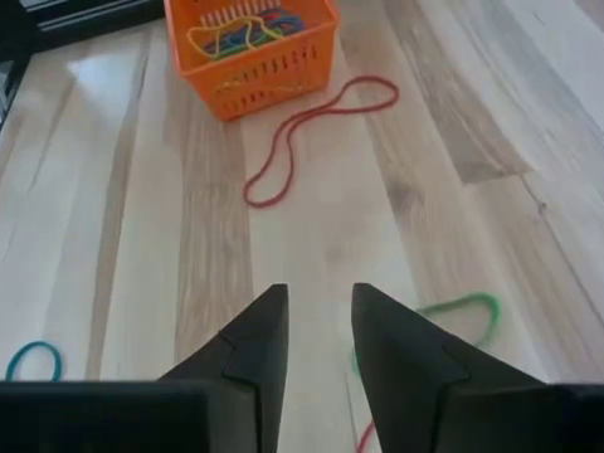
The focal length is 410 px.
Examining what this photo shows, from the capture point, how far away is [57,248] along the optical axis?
0.274 metres

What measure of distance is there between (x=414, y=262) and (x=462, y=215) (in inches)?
1.59

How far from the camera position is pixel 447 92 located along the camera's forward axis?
0.290 meters

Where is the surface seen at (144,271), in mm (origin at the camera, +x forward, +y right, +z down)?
(251, -99, 28)

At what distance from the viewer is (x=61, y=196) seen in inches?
11.85

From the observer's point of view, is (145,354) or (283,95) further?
(283,95)

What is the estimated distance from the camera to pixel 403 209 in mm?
244

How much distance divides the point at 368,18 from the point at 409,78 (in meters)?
0.090

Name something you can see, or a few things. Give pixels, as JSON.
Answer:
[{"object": "bin", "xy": [253, 45]}]

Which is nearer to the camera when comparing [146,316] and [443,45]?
[146,316]

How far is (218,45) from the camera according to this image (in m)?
0.345

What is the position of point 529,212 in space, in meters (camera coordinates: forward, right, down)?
(0.229, 0.125, -0.008)

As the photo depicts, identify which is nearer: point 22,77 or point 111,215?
point 111,215

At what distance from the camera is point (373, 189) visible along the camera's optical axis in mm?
256

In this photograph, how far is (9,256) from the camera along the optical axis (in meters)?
0.277

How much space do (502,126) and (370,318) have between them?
0.225m

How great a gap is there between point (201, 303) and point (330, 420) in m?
0.095

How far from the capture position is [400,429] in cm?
7.5
